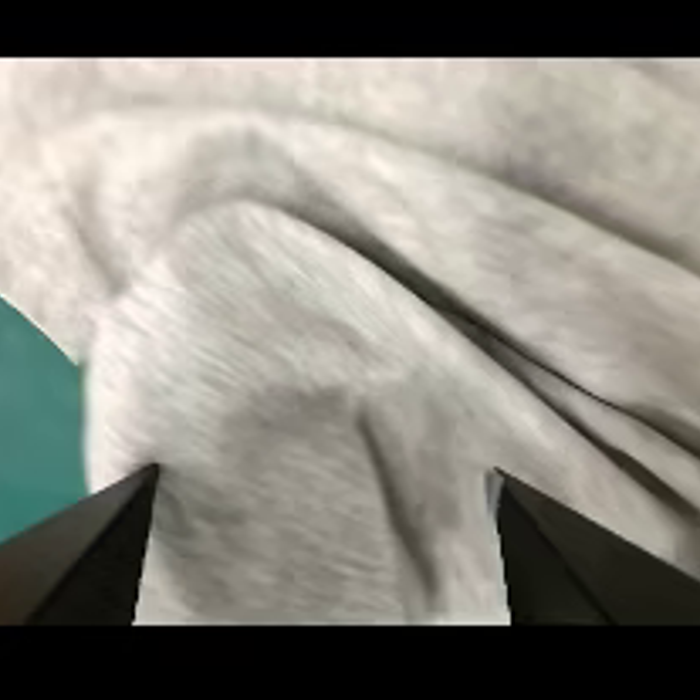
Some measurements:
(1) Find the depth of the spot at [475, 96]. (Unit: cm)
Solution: 14.7 cm
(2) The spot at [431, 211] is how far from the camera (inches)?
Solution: 5.6 in
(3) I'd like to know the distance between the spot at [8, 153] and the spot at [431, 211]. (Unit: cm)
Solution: 7.8 cm
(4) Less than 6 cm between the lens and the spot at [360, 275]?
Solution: No
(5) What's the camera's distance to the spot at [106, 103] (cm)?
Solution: 14.8 cm
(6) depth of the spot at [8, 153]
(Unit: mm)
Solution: 148 mm
